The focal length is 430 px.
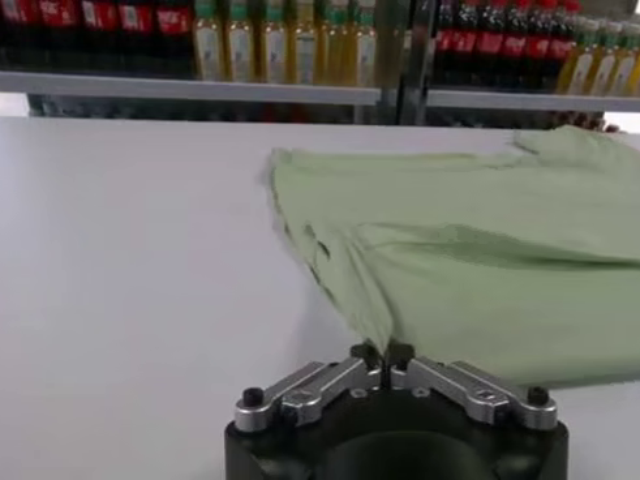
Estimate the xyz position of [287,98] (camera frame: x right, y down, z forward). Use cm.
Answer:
(-7.5, -33.3, 102.9)

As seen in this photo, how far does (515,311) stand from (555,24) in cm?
112.3

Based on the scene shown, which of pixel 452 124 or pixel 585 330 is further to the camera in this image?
pixel 452 124

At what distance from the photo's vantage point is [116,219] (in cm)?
32.7

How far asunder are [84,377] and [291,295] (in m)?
0.113

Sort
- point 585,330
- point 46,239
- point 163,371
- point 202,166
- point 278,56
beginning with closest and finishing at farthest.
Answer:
point 163,371 → point 585,330 → point 46,239 → point 202,166 → point 278,56

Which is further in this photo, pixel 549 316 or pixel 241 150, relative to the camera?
pixel 241 150

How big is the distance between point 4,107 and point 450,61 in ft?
4.072

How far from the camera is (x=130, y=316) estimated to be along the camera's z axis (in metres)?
0.241

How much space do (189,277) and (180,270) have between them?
1.0 cm

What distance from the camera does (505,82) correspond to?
1126 mm

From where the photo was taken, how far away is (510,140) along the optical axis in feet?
1.770

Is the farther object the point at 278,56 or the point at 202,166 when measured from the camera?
the point at 278,56

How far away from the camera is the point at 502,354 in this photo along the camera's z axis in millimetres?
246

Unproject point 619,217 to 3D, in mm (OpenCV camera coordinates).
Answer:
(283, -22, 383)

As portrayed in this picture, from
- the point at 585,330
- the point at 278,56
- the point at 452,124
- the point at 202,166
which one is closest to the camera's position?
the point at 585,330

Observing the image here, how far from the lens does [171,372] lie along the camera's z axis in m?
0.210

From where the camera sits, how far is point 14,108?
4.166 ft

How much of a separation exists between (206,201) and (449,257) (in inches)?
7.80

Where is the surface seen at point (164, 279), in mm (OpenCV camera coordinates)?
(-94, 24, 271)

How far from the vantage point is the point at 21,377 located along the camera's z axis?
20.4cm

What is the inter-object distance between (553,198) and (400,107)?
66.6 centimetres

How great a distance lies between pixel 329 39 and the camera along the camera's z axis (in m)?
1.009
